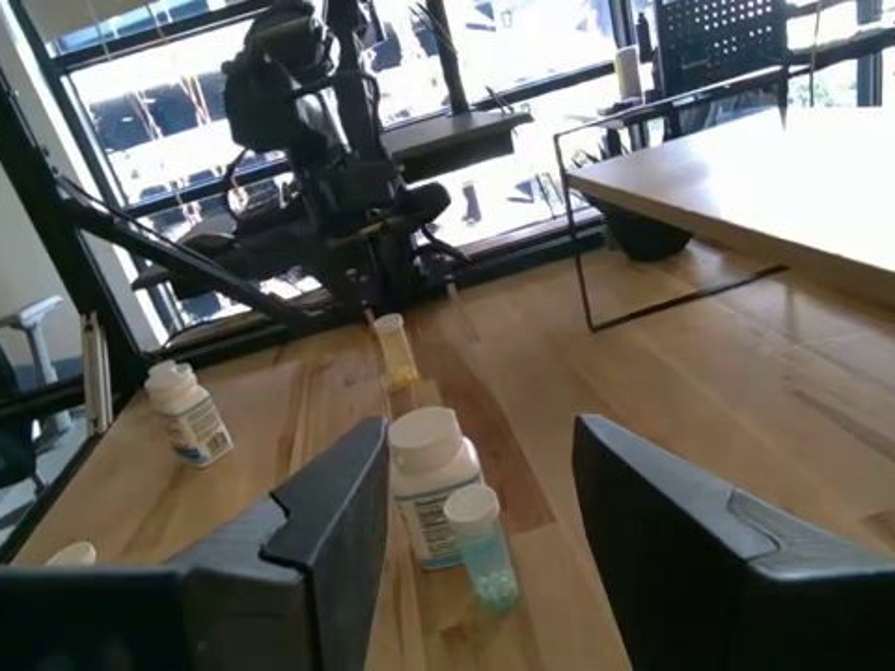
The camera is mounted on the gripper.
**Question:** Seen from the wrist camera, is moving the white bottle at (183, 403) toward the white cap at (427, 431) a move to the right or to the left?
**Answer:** right

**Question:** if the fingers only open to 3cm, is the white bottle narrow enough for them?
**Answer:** nope

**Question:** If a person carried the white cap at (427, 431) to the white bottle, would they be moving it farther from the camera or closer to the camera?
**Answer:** farther

